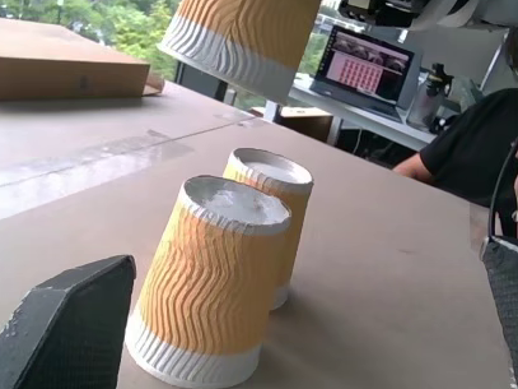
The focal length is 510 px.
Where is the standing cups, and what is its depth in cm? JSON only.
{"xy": [213, 283], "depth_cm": 22.3}
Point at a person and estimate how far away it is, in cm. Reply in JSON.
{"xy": [467, 148], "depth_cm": 102.1}
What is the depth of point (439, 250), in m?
0.50
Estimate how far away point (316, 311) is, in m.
0.33
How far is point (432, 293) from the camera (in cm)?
40.7
